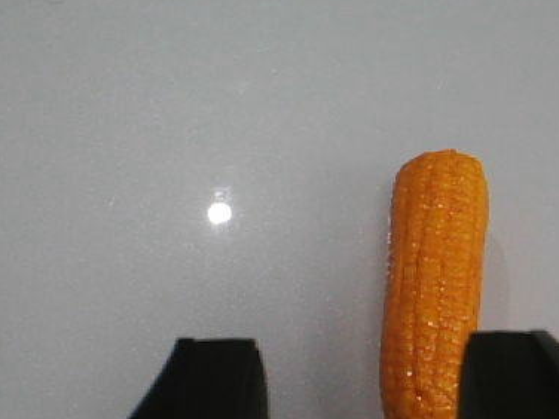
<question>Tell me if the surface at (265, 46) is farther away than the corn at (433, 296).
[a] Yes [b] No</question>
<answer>a</answer>
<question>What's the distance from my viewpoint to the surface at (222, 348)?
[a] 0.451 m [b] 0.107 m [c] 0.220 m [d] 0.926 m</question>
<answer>b</answer>
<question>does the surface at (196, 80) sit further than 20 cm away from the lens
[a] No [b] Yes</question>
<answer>b</answer>
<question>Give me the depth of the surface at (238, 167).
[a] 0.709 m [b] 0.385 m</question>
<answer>b</answer>
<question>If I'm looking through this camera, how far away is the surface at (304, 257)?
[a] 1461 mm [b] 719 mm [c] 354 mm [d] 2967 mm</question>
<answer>c</answer>
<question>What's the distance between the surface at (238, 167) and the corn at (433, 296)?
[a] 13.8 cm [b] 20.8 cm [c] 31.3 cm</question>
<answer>a</answer>
